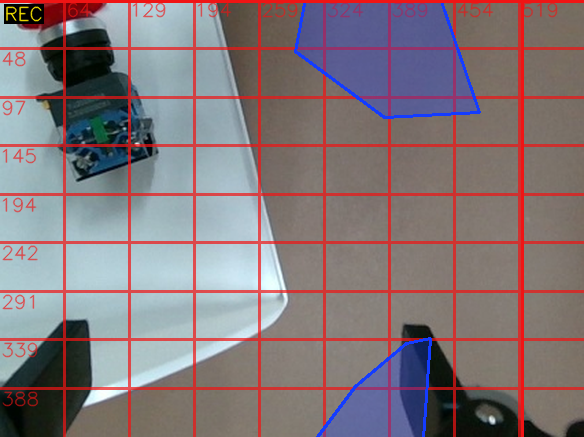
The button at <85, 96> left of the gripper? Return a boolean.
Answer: true
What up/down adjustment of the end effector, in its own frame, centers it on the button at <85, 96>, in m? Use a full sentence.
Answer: In the end effector frame, the vertical misalignment between the approach axis and the button at <85, 96> is 0.072 meters up.
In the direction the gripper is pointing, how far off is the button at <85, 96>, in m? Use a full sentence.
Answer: Moving straight along its axis, the tool tip reaches the level of the button at <85, 96> after 0.075 meters.
